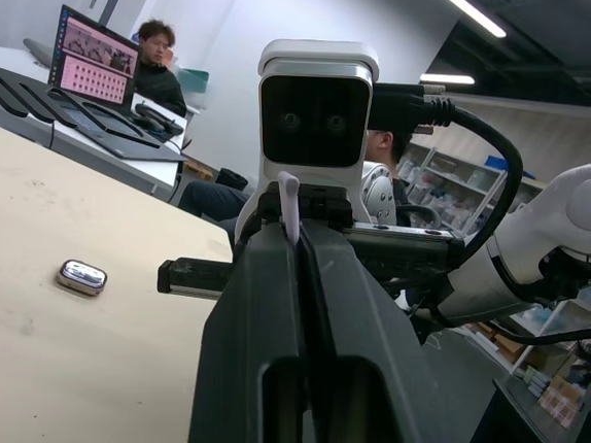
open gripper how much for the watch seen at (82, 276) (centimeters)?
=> Close to 2.8 cm.
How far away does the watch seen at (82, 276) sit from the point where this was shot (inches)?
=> The depth is 14.0 in.
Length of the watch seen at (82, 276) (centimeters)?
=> 4.1 cm or so.
